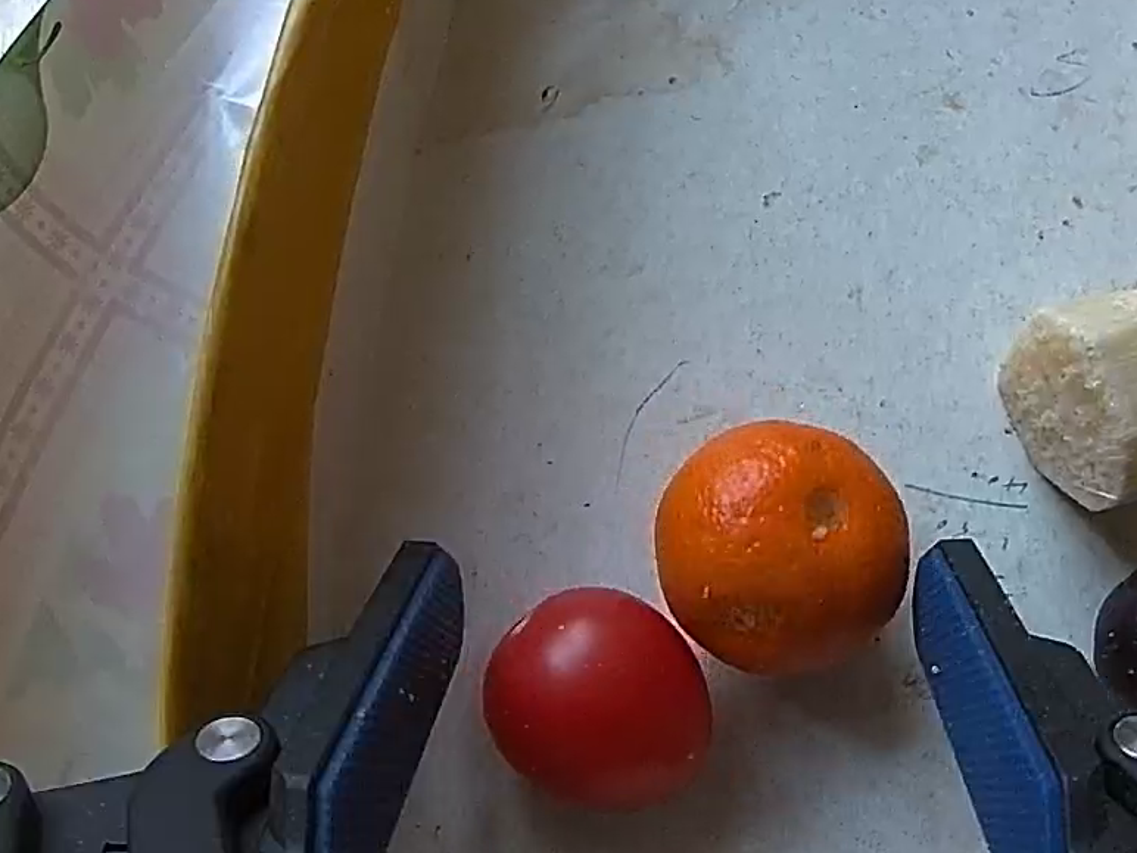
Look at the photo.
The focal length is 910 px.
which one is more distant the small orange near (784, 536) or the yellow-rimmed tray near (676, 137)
yellow-rimmed tray
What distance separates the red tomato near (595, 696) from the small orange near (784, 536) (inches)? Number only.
1.2
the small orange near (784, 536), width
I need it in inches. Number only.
1.3
